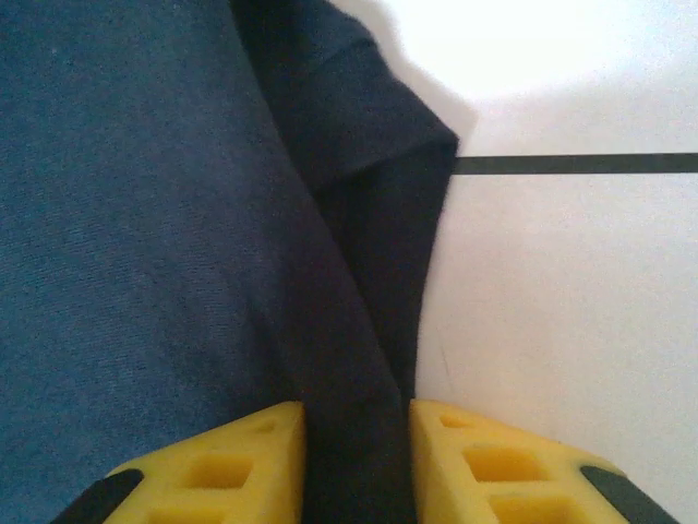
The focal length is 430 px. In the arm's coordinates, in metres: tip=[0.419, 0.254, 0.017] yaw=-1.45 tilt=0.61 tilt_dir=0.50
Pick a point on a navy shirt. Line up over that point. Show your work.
Navy shirt: pixel (143, 218)
Where the gripper would land: (358, 425)
Error right in the picture ~ -0.045 m
Error up in the picture ~ 0.046 m
Picture right, in the arm's axes = (cos(yaw), sin(yaw)) = (cos(-1.45), sin(-1.45)) = (0.121, -0.993)
Picture up, in the arm's axes = (-sin(yaw), cos(yaw)) = (0.993, 0.121)
Move = error right * picture right + error up * picture up = -0.045 * (0.121, -0.993) + 0.046 * (0.993, 0.121) = (0.040, 0.050) m
New position = tip + move = (0.419, 0.254) + (0.040, 0.050) = (0.459, 0.304) m
Length of the move = sqrt(0.040**2 + 0.050**2) = 0.064 m
Already lined up (within 0.02 m)? 0.064 >= 0.02, so no
